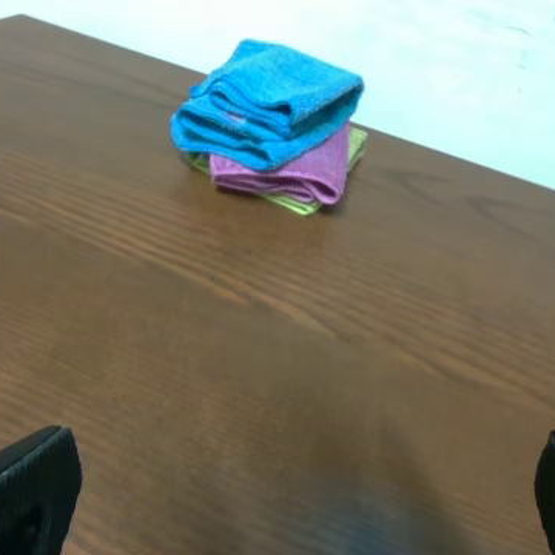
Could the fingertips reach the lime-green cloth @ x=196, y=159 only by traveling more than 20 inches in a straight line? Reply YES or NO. NO
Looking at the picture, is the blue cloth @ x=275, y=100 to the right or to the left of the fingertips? left
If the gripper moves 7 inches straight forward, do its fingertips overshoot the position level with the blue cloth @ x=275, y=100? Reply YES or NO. NO
